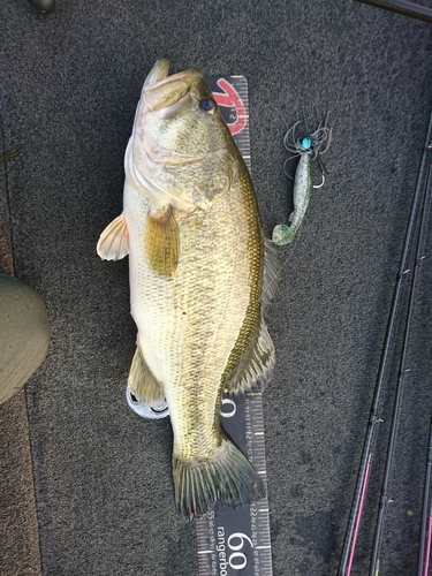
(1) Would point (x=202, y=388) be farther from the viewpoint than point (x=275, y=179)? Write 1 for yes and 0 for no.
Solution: 0
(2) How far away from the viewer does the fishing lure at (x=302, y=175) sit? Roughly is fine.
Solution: 73cm
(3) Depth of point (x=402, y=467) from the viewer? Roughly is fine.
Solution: 79cm
